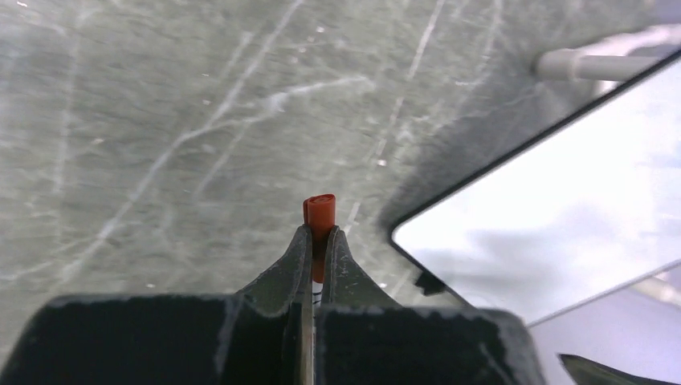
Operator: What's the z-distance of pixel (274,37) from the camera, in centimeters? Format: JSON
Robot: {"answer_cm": 22.6}
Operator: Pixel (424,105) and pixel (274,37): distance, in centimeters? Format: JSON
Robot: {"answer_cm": 16.4}
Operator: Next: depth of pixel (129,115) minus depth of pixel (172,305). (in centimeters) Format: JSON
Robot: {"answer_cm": 15.8}
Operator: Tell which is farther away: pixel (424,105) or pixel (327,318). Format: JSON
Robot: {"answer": "pixel (424,105)"}
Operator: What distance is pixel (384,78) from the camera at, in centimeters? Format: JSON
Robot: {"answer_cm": 29.2}
